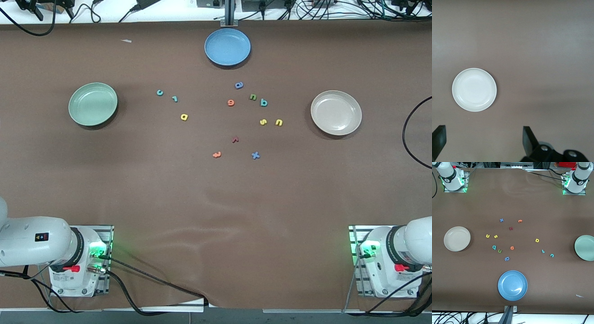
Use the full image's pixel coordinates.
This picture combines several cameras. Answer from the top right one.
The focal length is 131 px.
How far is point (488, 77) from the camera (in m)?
0.58
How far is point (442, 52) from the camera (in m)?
0.58
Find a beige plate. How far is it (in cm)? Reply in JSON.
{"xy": [474, 89], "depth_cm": 60.0}
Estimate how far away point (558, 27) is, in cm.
56.1
